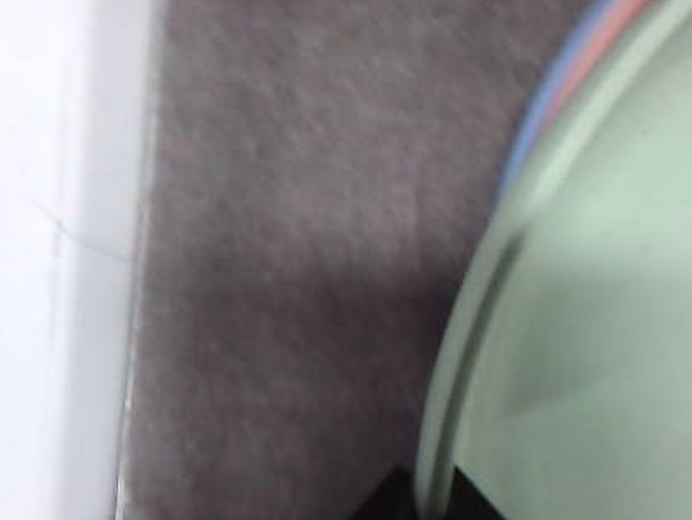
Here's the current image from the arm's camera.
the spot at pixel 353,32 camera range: 181 millimetres
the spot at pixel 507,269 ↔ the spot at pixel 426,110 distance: 89 millimetres
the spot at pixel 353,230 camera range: 187 millimetres
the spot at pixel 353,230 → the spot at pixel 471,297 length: 82 millimetres
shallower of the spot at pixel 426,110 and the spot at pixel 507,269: the spot at pixel 507,269
